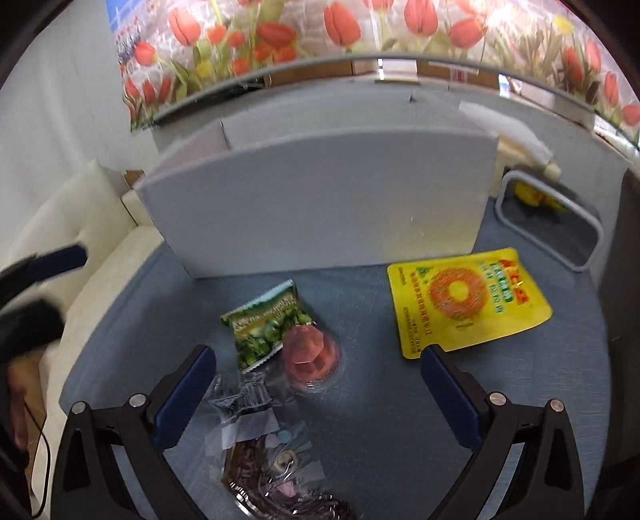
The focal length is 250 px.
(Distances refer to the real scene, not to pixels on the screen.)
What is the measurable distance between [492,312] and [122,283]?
986 millimetres

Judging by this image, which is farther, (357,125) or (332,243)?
(357,125)

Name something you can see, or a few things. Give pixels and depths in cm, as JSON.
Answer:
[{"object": "table", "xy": [380, 400], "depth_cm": 13.8}, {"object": "white box", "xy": [315, 204], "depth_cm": 16.7}]

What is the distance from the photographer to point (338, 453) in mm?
120

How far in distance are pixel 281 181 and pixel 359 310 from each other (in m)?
0.11

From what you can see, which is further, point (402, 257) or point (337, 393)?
point (402, 257)

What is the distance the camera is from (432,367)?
0.09 meters

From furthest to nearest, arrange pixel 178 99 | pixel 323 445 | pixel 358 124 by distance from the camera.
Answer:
1. pixel 178 99
2. pixel 358 124
3. pixel 323 445

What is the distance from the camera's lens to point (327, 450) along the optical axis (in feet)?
0.40

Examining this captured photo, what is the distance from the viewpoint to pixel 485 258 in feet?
0.57

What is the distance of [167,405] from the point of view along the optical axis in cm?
6.2

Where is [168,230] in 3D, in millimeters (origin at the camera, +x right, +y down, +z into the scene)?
(-132, -41, 190)

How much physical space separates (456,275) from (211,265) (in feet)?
0.71

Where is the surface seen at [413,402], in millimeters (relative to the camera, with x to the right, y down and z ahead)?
(62, 79, 132)

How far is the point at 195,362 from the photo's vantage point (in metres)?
0.09

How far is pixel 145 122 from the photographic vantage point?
1.666ft

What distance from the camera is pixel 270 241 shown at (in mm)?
197

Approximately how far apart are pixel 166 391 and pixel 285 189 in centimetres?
13.8
